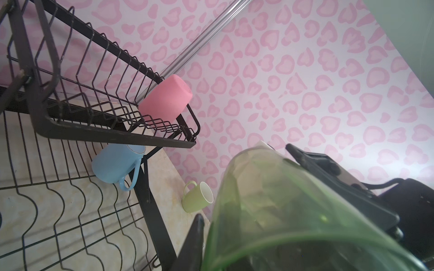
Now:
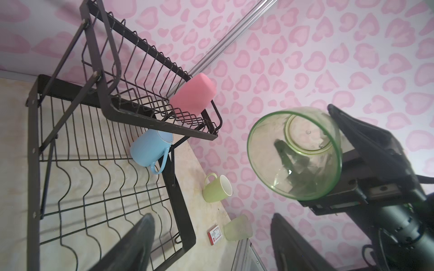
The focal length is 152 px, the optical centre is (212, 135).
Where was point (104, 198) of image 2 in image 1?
[56, 232]
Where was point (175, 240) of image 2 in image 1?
[153, 264]
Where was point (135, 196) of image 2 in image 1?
[100, 221]
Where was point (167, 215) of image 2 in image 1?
[142, 237]
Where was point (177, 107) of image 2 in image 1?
[147, 114]
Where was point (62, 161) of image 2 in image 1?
out of view
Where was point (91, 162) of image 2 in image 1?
[35, 186]
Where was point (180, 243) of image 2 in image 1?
[159, 266]
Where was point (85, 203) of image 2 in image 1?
[25, 244]
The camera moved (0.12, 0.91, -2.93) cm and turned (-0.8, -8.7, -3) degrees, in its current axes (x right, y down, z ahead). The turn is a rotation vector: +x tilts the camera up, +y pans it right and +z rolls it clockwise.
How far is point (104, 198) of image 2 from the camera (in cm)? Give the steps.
Same point in image 1: (56, 232)
Lens distortion: small, but non-square pixels can throw off triangulation
Depth by eye ≈ 32.1 cm
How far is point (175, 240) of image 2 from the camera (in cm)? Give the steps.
Same point in image 1: (153, 264)
Lens distortion: small, but non-square pixels can throw off triangulation
Depth by eye ≈ 40.4 cm
